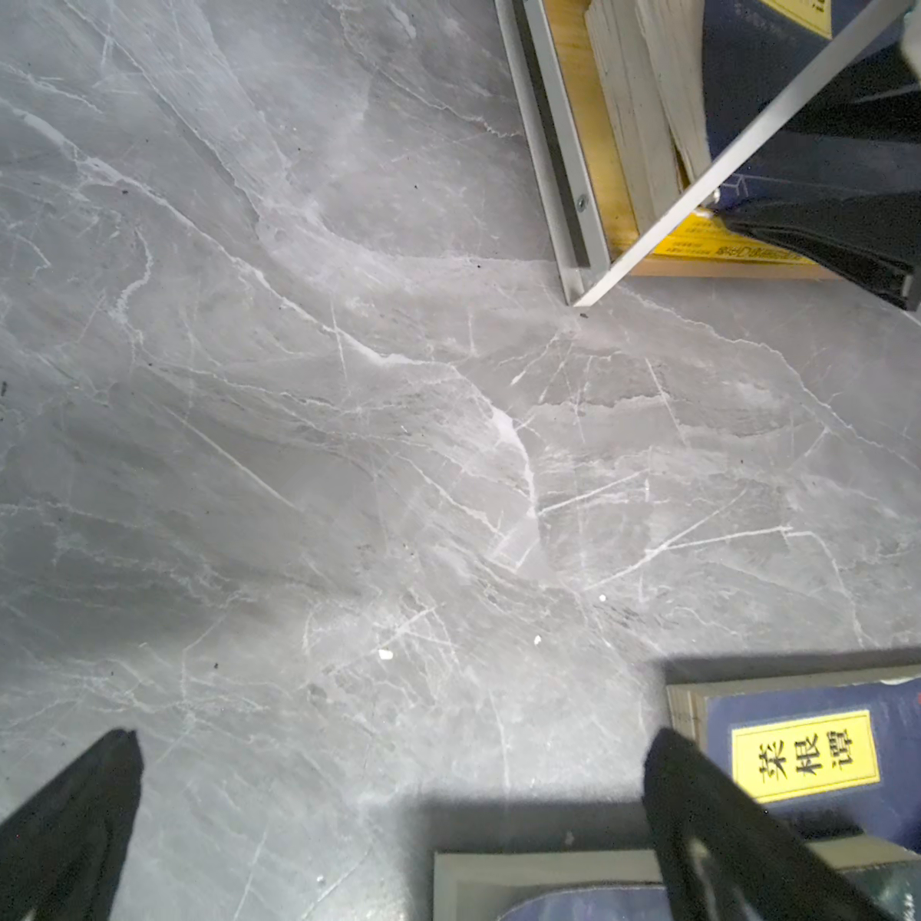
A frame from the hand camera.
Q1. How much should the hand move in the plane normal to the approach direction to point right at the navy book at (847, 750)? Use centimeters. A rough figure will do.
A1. Right: 22 cm and down: 13 cm.

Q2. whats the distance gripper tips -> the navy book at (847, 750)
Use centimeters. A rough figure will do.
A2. 27 cm.

